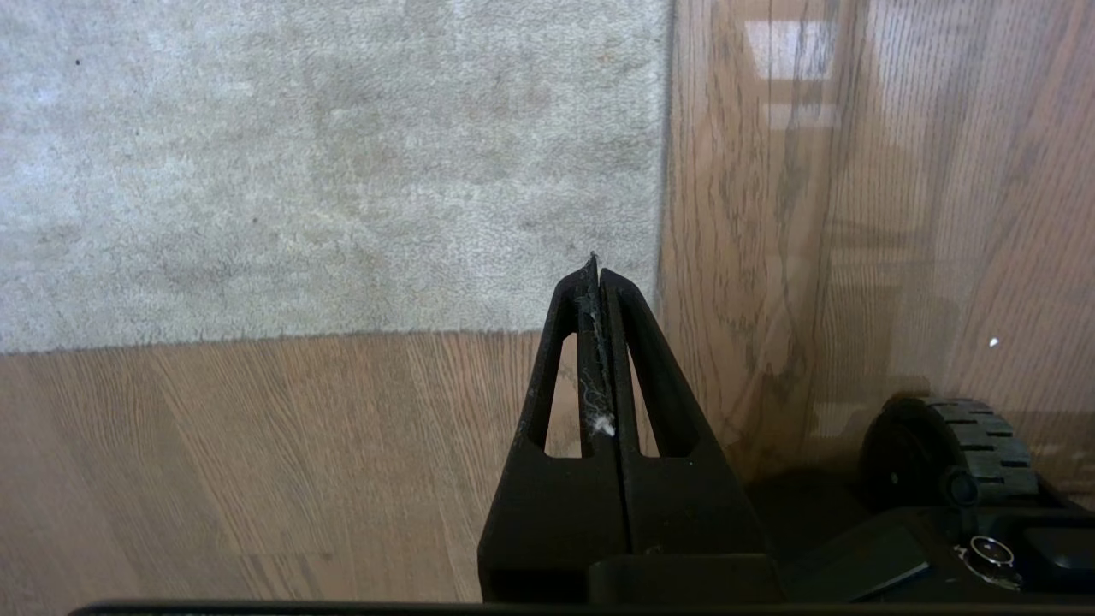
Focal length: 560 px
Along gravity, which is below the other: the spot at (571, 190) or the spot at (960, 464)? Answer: spot at (571, 190)
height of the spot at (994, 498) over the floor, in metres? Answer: 0.135
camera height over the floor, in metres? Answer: 0.454
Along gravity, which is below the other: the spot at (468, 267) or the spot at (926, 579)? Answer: spot at (468, 267)
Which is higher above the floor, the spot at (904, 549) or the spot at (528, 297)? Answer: spot at (904, 549)
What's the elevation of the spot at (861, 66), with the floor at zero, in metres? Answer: 0.000
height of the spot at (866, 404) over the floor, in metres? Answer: 0.000
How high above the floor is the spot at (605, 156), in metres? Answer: 0.017
